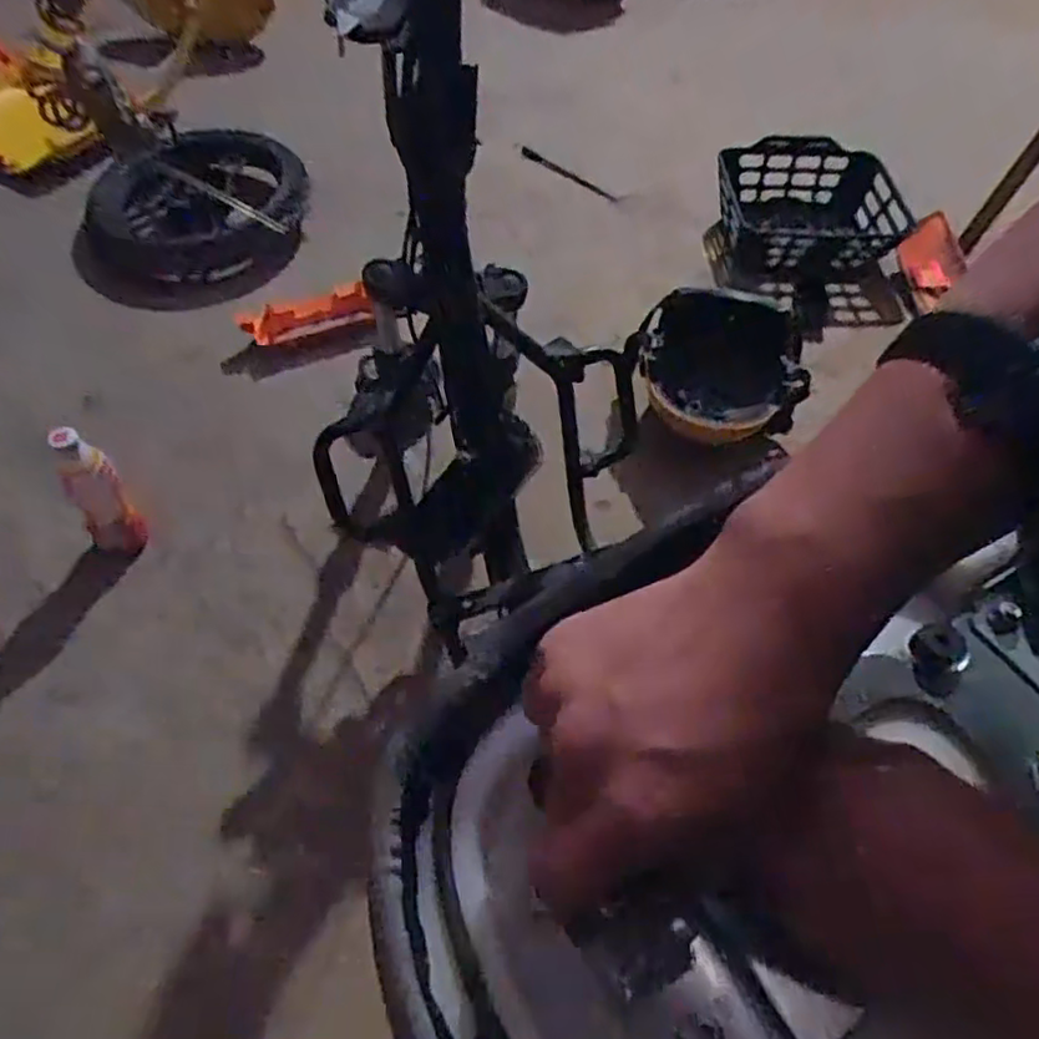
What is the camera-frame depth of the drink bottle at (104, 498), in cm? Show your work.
Opposite edges: (59, 426), (133, 555)
Actual span parallel to the image plane ≈ 17.9 cm
Span in the image = √((133 − 59)² + (555 − 426)²) = 149 px
Focal length ≈ 800 px
Depth = focal length × actual span / span in the image = 800 × 17.9 / 149 = 96.1 cm
